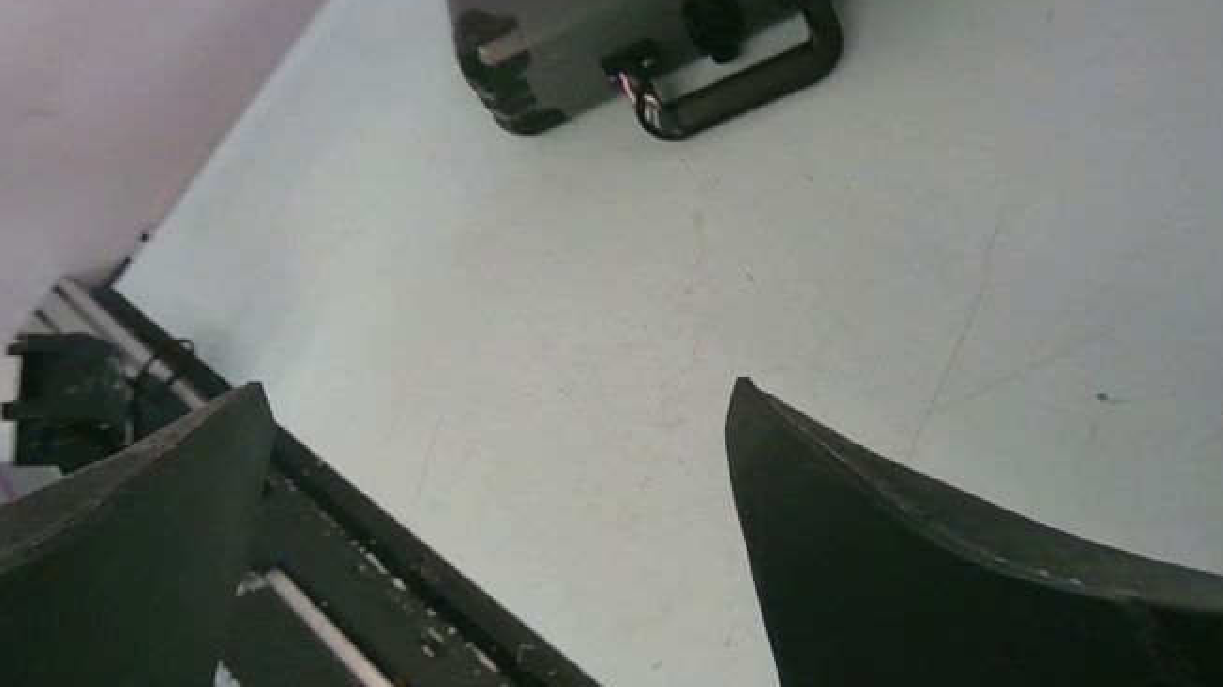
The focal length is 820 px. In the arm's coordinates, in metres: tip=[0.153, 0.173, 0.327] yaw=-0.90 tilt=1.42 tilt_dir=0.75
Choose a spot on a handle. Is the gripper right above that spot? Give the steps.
Handle: pixel (676, 119)
Where the gripper would land: (792, 624)
Gap right in the picture ≈ -0.017 m
Gap up in the picture ≈ 0.316 m
Picture right, in the arm's axes = (cos(yaw), sin(yaw)) = (cos(-0.90), sin(-0.90)) = (0.622, -0.783)
Picture up, in the arm's axes = (-sin(yaw), cos(yaw)) = (0.783, 0.622)
Move = gap right · picture right + gap up · picture up = -0.017 · (0.622, -0.783) + 0.316 · (0.783, 0.622) = (0.237, 0.210) m
Goal = tip + move = (0.153, 0.173) + (0.237, 0.210) = (0.390, 0.383) m
Length of the move = √(0.237² + 0.210²) = 0.317 m
Lined up (within 0.02 m)? 0.317 ≥ 0.02, so no
